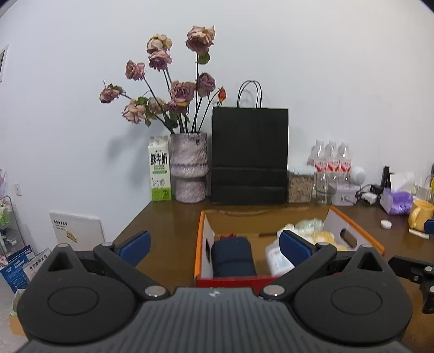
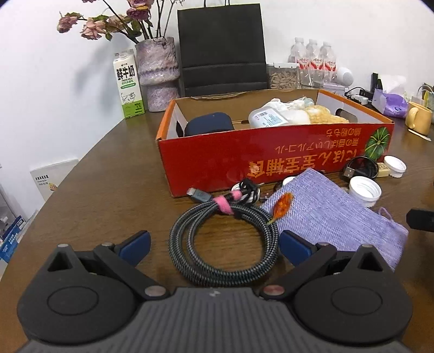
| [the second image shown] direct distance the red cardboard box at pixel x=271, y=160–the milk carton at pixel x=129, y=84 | 22.5 in |
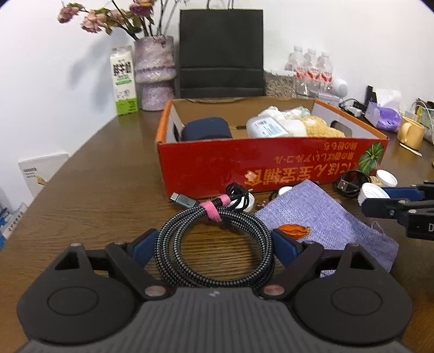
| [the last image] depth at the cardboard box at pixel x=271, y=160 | 8.2 in |
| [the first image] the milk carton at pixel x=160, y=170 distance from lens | 27.7 in |
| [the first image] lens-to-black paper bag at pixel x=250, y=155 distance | 25.9 in |
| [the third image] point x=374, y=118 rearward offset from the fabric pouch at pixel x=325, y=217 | 13.3 in |
